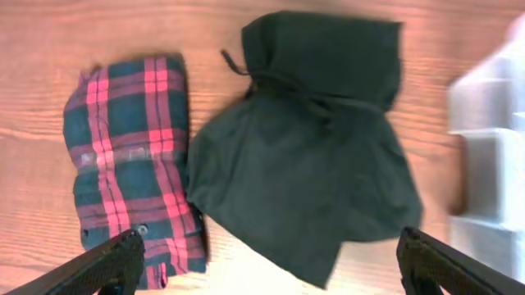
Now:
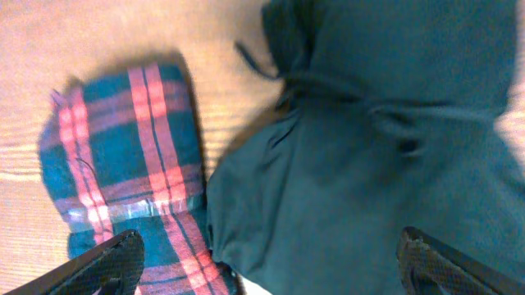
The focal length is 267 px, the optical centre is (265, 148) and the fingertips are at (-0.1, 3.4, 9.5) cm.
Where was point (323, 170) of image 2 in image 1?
[270, 136]
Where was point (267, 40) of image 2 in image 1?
[243, 51]
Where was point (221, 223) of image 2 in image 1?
[196, 171]
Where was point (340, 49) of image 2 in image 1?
[288, 58]
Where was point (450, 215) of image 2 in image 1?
[351, 171]
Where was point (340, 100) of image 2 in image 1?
[285, 89]
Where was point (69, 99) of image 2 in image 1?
[97, 74]
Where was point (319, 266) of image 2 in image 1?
[261, 204]
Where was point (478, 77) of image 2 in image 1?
[375, 83]
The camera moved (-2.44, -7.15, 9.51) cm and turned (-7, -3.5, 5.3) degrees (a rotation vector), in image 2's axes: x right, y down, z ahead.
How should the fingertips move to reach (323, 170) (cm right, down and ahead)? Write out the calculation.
Same point in image 1: (270, 136)
Lens distortion: small
Without the rotation = (270, 136) rotated by (7, 3.5, -5.3) degrees = (284, 102)
Parallax in y = 102 - 170 = -68 px
Pixels from centre = 102 - 148 = -46 px
Depth = (focal length * move down - pixels from centre * move ahead) / parallax = (267 * (-7.15) - (-46) * 9.51) / (-68) = (-1909.05 - (-437.46)) / (-68) = -1471.59 / (-68) = 21.6 cm
Right of the camera = (x - centre x) * depth / focal length = (323 - 265) * 21.6 / 267 = 4.7 cm
Down from the camera = (y - centre y) * depth / focal length = (170 - 148) * 21.6 / 267 = 1.8 cm
From the fingertips = (right, down, depth) - fingertips = (4.7, 1.8, 21.6) - (-0.1, 3.4, 9.5) = (4.8, -1.6, 12.1) cm
Is that point where the fingertips would close? no
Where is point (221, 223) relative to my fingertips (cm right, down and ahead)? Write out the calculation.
Same point in image 1: (196, 171)
Lens distortion: small
Without the rotation = (196, 171) rotated by (7, 3.5, -5.3) degrees = (214, 144)
Parallax in y = 144 - 223 = -79 px
Pixels from centre = 144 - 148 = -4 px
Depth = (focal length * move down - pixels from centre * move ahead) / parallax = (267 * (-7.15) - (-4) * 9.51) / (-79) = (-1909.05 - (-38.04)) / (-79) = -1871.01 / (-79) = 23.7 cm
Right of the camera = (x - centre x) * depth / focal length = (221 - 265) * 23.7 / 267 = -3.9 cm
Down from the camera = (y - centre y) * depth / focal length = (223 - 148) * 23.7 / 267 = 6.7 cm
From the fingertips = (right, down, depth) - fingertips = (-3.9, 6.7, 23.7) - (-0.1, 3.4, 9.5) = (-3.8, 3.3, 14.2) cm
Is that point where the fingertips would close? no
